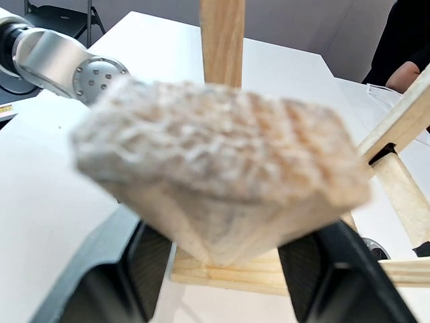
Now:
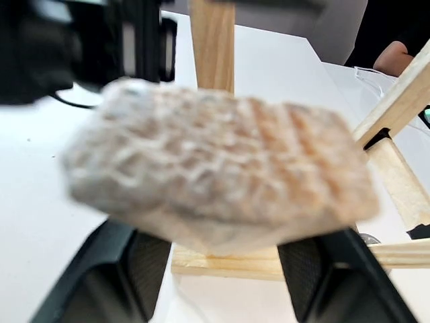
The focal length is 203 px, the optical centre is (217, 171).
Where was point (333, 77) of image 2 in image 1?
[345, 92]
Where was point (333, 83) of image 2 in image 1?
[345, 98]
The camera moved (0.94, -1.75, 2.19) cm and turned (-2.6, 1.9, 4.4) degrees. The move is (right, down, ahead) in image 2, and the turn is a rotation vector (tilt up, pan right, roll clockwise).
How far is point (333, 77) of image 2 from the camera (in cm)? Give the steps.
In image 1: (345, 92)
Lens distortion: small
Corrected for the turn = (345, 92) rotated by (2.6, -1.9, -4.4) degrees = (331, 73)
Parallax in y = 73 − 77 = -4 px, too small to triangulate
Depth by eye ≈ 48.6 cm
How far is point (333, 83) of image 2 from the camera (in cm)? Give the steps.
In image 1: (345, 98)
Lens distortion: small
Corrected for the turn = (345, 98) rotated by (2.6, -1.9, -4.4) degrees = (332, 80)
Parallax in y = 80 − 83 = -3 px, too small to triangulate
Depth by eye ≈ 47.1 cm
